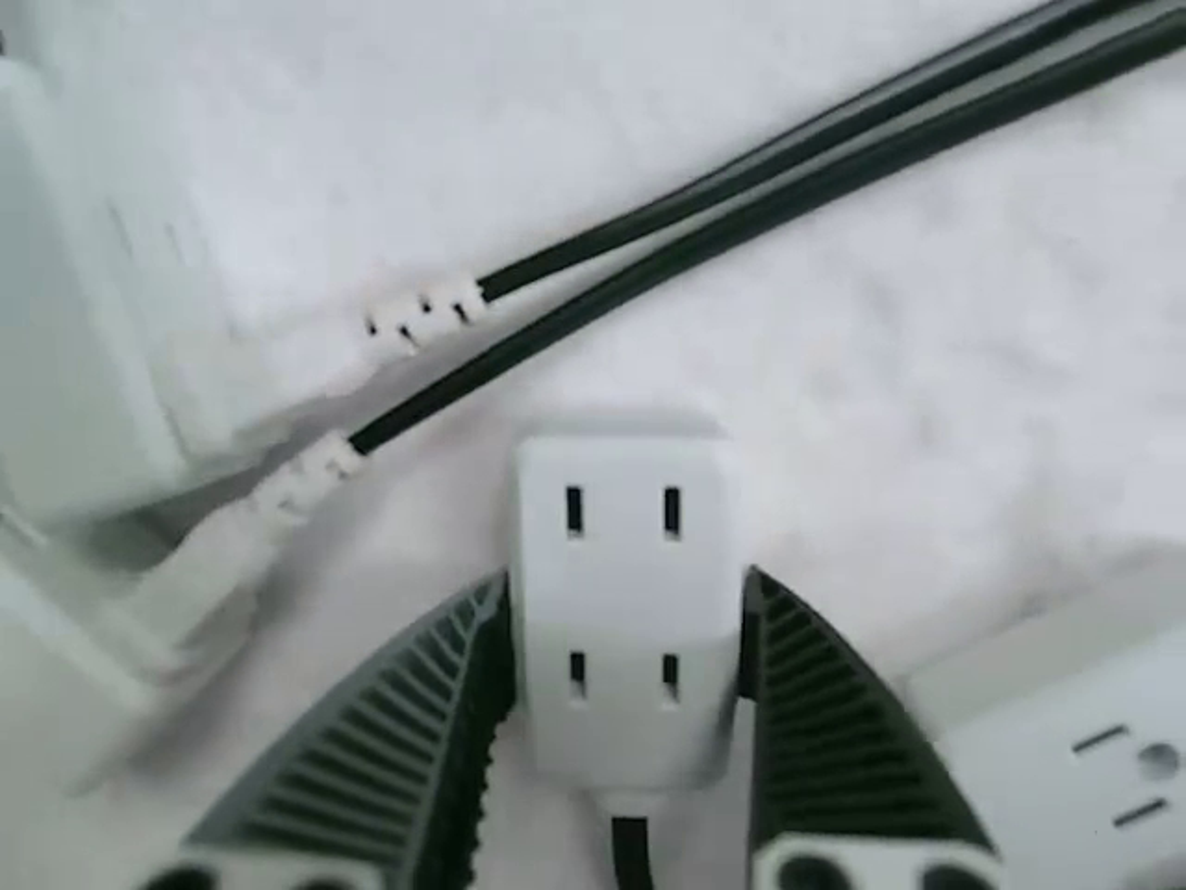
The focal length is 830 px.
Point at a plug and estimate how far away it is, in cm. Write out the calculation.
Location: (627, 573)
Opposite edges: (516, 613), (740, 619)
Span in the image = sqrt((740 - 516)^2 + (619 - 613)^2) = 224 px
Real span: about 2.9 cm
Depth = focal length * real span / span in the image = 830 * 2.9 / 224 = 10.7 cm
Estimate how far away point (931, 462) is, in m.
0.117
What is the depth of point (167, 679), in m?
0.106
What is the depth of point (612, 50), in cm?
10.8
